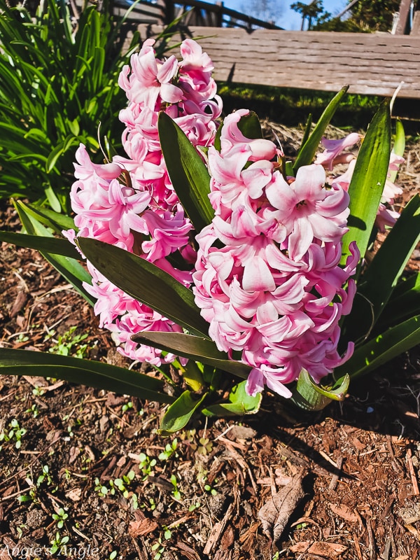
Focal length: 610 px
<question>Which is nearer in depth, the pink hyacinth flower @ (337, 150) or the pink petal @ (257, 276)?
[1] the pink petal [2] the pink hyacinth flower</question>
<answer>1</answer>
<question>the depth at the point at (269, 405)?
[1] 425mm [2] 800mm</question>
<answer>1</answer>
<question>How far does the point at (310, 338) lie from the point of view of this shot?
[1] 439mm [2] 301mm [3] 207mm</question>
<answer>2</answer>
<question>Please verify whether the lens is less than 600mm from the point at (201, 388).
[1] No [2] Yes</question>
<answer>2</answer>
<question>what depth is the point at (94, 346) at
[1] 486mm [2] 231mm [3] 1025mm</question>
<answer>1</answer>
